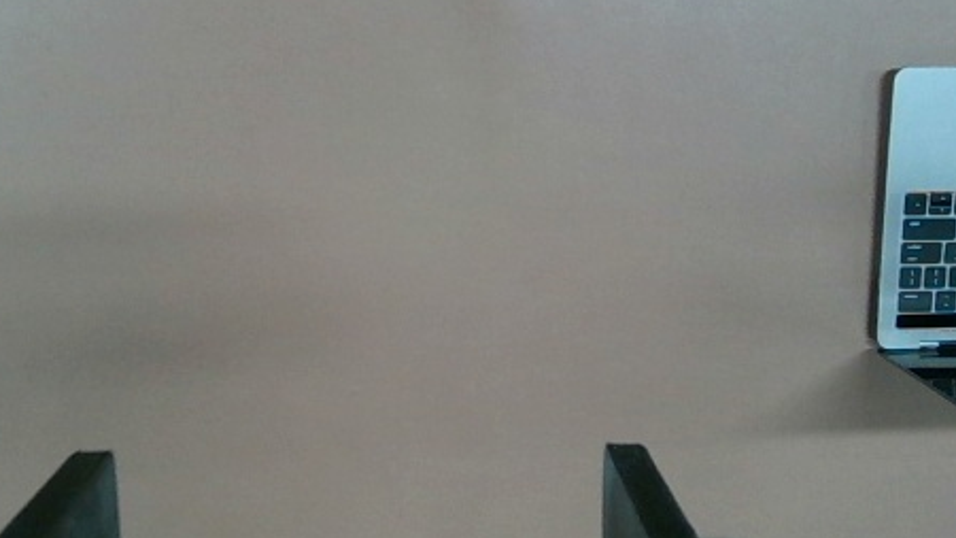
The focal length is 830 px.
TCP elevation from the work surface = 43 centimeters
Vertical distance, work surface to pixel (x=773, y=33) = 0 centimeters
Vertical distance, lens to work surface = 58 centimeters
